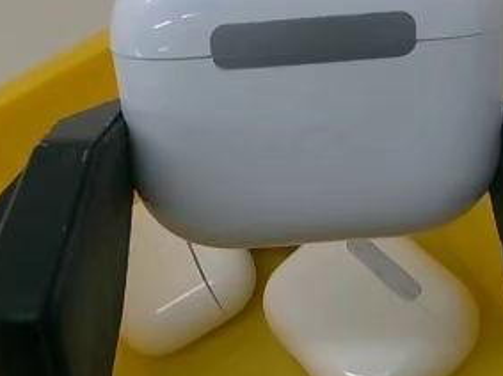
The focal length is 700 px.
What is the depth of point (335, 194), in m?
0.088
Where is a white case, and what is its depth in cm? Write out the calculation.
Position in the image: (311, 64)
Edge pixels: (121, 97), (502, 65)
Apparent size = √((502 - 121)² + (97 - 65)²) = 382 px
Real size ≈ 4.7 cm
Depth = focal length · real size / apparent size = 700 · 4.7 / 382 = 8.6 cm
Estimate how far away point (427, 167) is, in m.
0.086
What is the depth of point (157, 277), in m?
0.209
